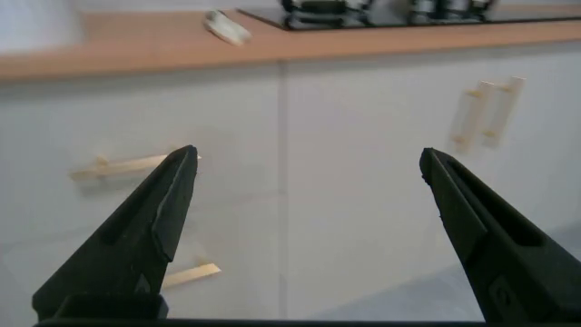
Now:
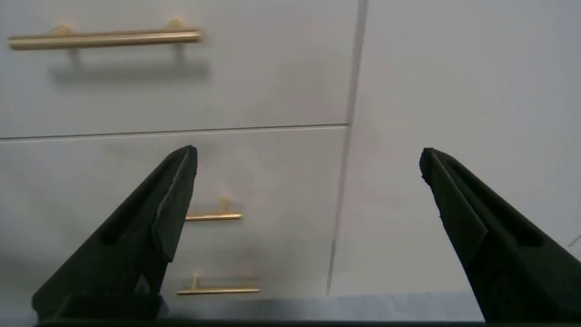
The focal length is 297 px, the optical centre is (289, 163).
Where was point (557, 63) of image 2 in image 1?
[379, 157]
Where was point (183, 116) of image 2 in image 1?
hidden
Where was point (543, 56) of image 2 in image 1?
[372, 155]
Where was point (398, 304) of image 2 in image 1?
out of view
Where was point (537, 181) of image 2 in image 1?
[395, 217]
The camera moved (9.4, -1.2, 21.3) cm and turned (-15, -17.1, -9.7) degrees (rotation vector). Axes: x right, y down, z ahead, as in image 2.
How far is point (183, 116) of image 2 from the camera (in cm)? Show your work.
Match in image 1: hidden, so can't triangulate
Depth by eye ≈ 31.8 cm
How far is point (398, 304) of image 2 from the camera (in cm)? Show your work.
Match in image 1: out of view, so can't triangulate
Depth by eye ≈ 68.6 cm
